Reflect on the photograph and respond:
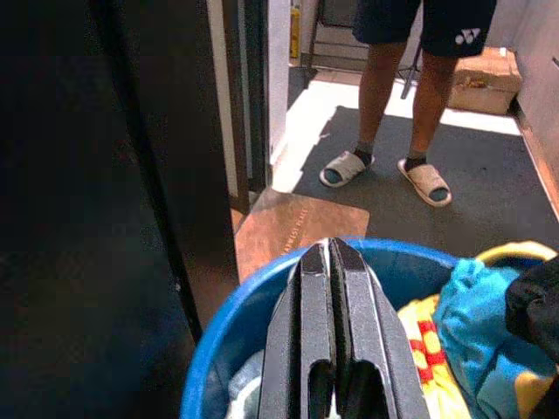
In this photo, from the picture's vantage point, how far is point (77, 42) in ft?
0.469

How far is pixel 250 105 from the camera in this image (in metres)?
1.110

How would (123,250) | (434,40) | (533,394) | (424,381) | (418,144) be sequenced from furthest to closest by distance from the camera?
(418,144)
(434,40)
(424,381)
(533,394)
(123,250)

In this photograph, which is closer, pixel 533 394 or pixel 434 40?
pixel 533 394

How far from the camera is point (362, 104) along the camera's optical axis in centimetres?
126.1

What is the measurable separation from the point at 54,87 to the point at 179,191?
0.465ft

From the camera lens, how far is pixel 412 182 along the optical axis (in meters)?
1.340

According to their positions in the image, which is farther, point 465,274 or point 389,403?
point 465,274

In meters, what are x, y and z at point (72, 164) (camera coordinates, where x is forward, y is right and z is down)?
(0.153, -0.089, -0.020)

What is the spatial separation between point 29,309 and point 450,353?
32.7cm

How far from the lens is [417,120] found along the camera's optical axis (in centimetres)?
126.4

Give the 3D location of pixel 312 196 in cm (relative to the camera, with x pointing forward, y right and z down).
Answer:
(129.7, 11.4, -5.0)

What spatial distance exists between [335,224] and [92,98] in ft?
3.488

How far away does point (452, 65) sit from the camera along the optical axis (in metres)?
1.088

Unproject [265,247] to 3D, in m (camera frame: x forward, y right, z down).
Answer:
(1.099, -0.048, 0.114)

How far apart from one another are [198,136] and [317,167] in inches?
46.75

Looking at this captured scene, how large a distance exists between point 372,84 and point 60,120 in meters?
1.190

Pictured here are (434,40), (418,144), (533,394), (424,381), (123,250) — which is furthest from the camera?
(418,144)

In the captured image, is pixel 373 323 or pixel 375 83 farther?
pixel 375 83

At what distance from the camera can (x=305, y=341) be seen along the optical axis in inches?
2.84

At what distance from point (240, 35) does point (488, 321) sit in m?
0.931

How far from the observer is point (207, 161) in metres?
0.311

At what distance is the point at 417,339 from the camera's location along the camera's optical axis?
1.096 ft
